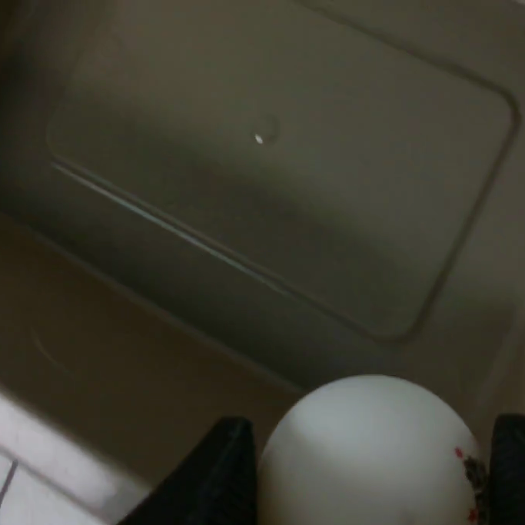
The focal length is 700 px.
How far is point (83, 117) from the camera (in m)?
0.283
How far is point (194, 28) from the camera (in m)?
0.277
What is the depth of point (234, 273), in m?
0.264
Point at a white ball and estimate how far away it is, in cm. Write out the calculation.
Location: (369, 462)
Edge pixels: (259, 464), (483, 464)
Apparent span = 483 − 259 = 224 px
Physical span ≈ 3.5 cm
Distance = focal length × physical span / apparent span = 700 × 3.5 / 224 = 10.9 cm
